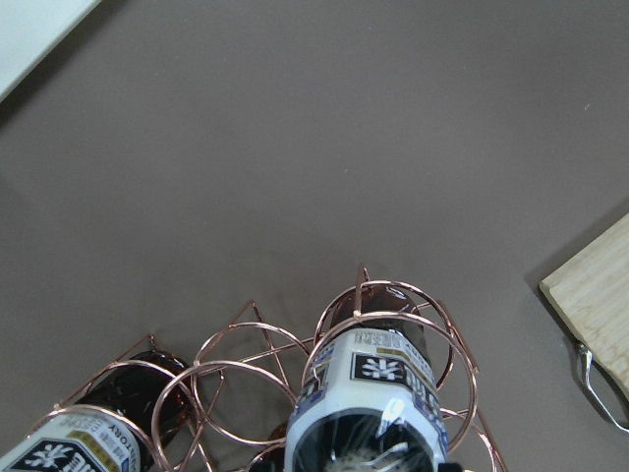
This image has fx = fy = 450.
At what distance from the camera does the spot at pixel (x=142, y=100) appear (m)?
0.336
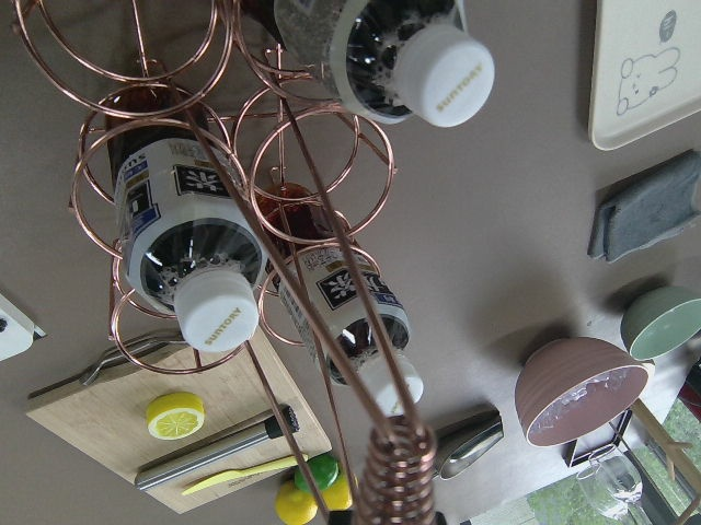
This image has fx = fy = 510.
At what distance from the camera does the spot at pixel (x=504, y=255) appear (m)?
0.590
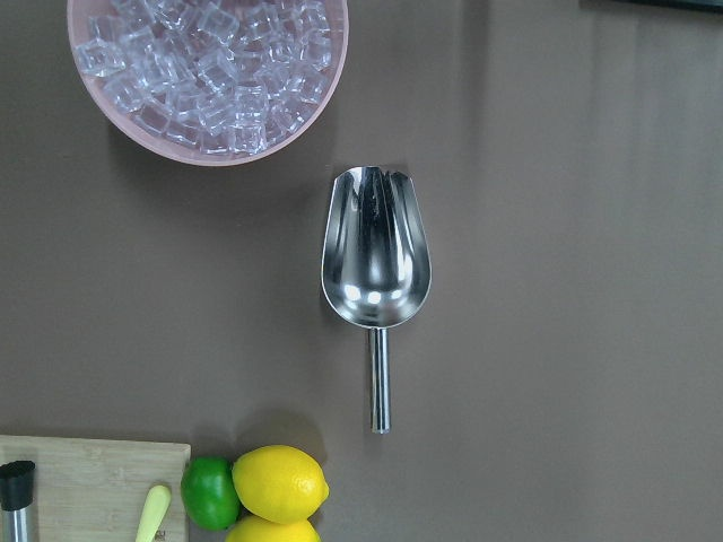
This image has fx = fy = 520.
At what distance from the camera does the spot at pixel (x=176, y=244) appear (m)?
0.485
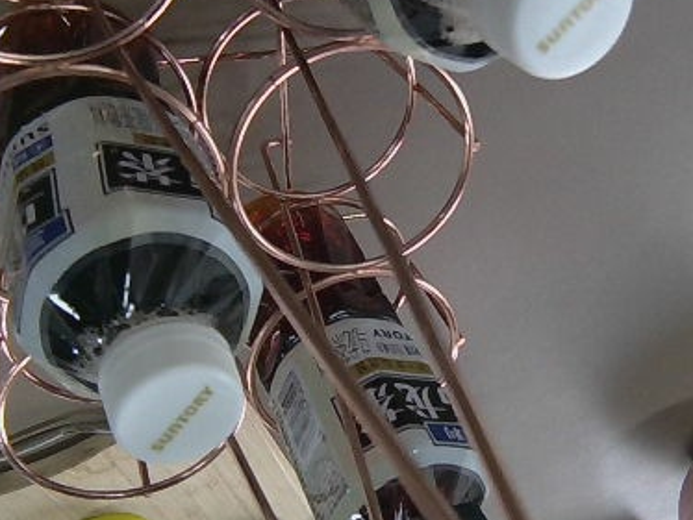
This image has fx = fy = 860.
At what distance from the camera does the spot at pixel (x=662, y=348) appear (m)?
0.639
